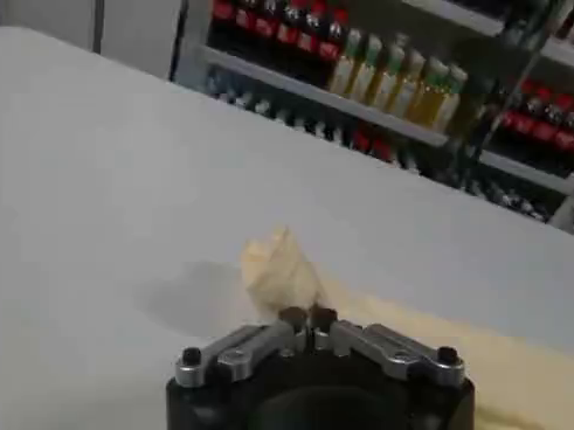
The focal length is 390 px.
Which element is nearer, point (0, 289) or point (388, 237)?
point (0, 289)

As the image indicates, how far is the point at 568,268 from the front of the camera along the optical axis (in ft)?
1.605

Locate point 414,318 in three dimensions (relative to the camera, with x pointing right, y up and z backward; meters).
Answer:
(0.096, -0.078, -0.290)

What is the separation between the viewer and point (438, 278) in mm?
360

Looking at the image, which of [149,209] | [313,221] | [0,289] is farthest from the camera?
[313,221]

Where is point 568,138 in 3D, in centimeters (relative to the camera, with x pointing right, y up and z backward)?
(93.5, 25.4, -128.0)

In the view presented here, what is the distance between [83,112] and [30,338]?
0.293m

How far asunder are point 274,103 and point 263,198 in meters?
1.195

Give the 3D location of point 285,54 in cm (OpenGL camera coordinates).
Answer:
(-0.4, 53.9, -129.9)

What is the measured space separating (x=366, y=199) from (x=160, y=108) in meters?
0.281

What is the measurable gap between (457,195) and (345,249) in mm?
323

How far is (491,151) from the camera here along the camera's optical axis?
130.7 cm

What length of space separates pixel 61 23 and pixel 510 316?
231.4cm

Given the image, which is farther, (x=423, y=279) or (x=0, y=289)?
(x=423, y=279)

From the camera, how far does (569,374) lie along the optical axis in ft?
0.986

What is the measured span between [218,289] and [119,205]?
10.8cm

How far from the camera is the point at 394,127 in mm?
1303

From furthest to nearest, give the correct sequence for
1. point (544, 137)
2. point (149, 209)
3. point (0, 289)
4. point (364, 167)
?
1. point (544, 137)
2. point (364, 167)
3. point (149, 209)
4. point (0, 289)

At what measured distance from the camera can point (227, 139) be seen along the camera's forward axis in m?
0.472

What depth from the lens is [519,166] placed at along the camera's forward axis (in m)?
1.306

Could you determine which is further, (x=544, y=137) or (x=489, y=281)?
(x=544, y=137)

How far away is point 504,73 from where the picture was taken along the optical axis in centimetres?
111.9

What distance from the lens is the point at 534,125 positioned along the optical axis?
1.280m
